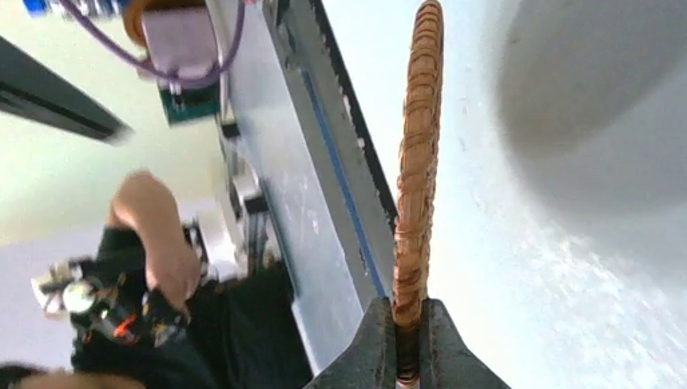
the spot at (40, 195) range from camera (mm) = 2074
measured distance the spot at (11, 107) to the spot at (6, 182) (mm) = 2072
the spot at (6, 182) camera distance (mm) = 1981
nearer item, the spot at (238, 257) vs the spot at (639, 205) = spot at (639, 205)
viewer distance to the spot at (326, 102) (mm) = 406
